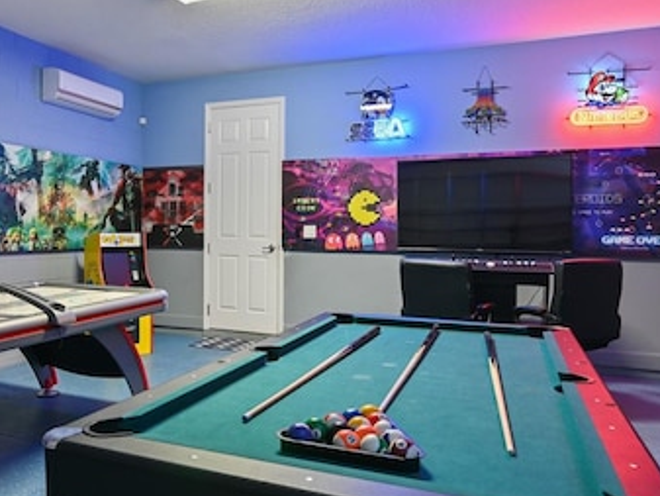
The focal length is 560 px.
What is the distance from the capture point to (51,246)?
504 cm

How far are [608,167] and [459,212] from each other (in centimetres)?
125

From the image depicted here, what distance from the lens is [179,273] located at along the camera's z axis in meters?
6.36

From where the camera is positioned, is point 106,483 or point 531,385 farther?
point 531,385

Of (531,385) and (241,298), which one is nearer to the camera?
(531,385)

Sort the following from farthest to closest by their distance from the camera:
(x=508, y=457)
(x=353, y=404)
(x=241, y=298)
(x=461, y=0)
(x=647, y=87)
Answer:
1. (x=241, y=298)
2. (x=647, y=87)
3. (x=461, y=0)
4. (x=353, y=404)
5. (x=508, y=457)

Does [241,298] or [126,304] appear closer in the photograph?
[126,304]

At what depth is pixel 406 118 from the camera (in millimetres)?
5657

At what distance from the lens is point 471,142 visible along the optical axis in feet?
18.1

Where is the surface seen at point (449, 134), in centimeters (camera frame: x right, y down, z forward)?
(110, -109, 556)

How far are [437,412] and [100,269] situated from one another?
442 cm

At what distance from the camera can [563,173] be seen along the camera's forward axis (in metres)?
5.23

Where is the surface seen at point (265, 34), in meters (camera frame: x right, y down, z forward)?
(-0.59, -1.88, 4.89)

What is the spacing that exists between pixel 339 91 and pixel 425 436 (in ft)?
16.3

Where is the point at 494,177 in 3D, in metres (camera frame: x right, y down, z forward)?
(1.44, -0.64, 5.35)

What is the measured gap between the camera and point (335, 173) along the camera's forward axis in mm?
5866

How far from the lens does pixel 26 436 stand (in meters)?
3.04

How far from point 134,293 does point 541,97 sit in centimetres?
400

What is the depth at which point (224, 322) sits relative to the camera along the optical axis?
20.5 feet

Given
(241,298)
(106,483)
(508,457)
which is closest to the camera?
(106,483)

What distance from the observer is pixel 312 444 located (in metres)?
1.13

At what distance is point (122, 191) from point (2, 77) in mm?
1869

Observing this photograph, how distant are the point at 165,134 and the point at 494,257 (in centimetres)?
384
